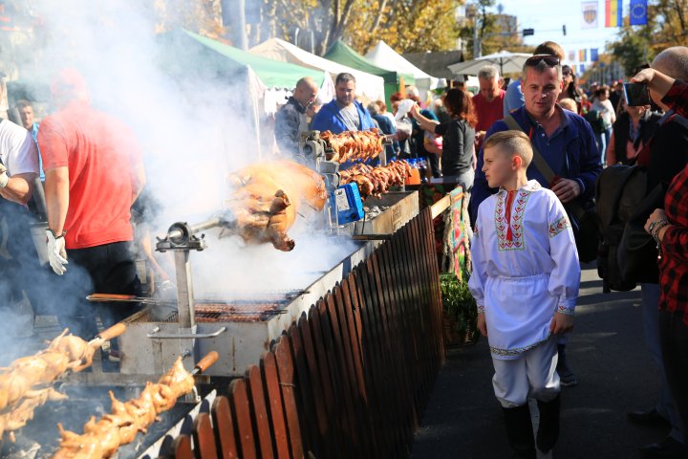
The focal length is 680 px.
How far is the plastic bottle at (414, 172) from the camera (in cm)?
823.4
